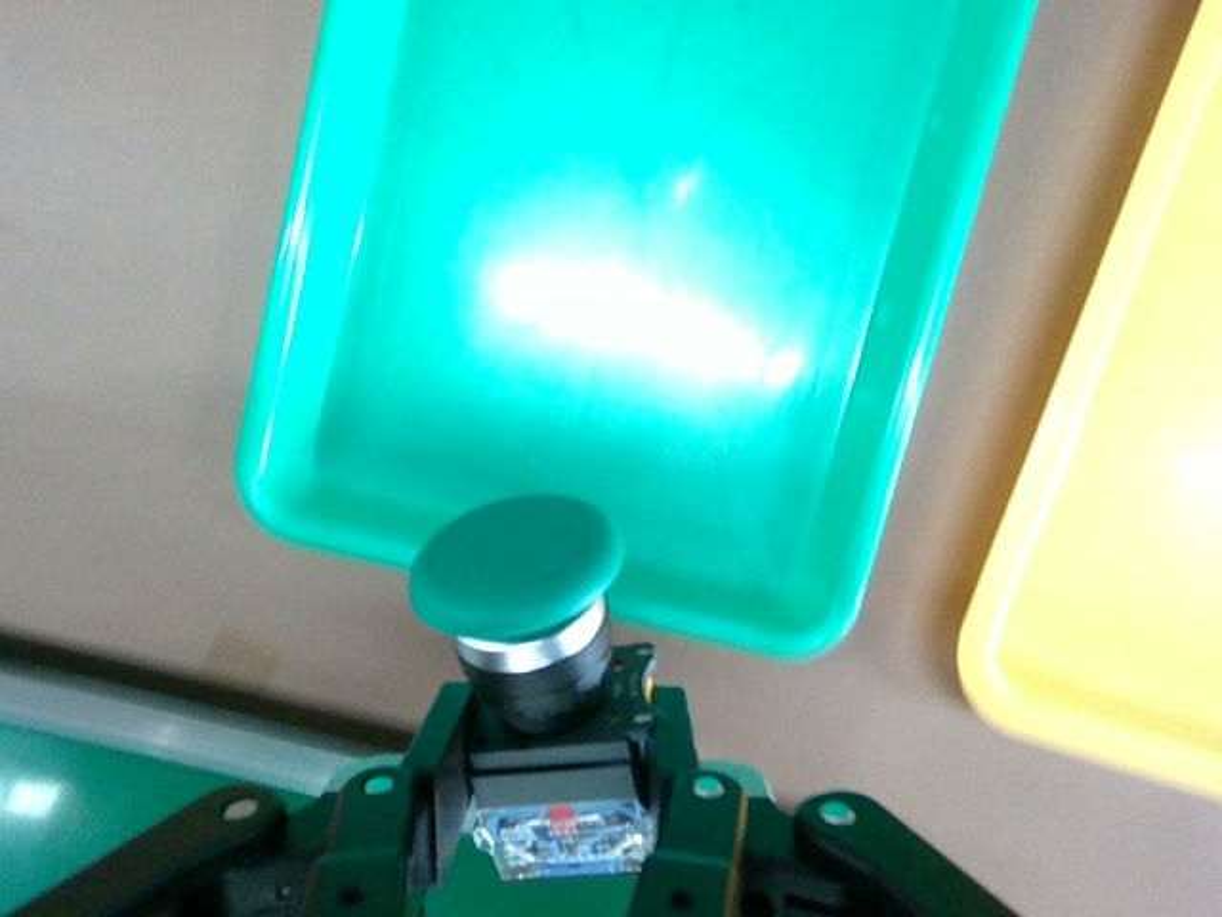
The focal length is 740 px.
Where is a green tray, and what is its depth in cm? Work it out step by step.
Location: (621, 256)
Endpoints: (293, 188), (935, 335)
Span in the image = sqrt((935 - 293)**2 + (335 - 188)**2) = 659 px
Physical span ~ 24.9 cm
Depth = focal length * physical span / span in the image = 740 * 24.9 / 659 = 28.0 cm
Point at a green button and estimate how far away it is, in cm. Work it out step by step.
Location: (520, 564)
Endpoints: (412, 598), (617, 539)
Span in the image = sqrt((617 - 412)**2 + (598 - 539)**2) = 213 px
Physical span ~ 3.9 cm
Depth = focal length * physical span / span in the image = 740 * 3.9 / 213 = 13.5 cm
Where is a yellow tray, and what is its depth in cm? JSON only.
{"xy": [1093, 629], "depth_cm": 32.2}
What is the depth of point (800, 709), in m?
0.324
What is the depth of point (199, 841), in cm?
10.2
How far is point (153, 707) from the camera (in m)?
0.271
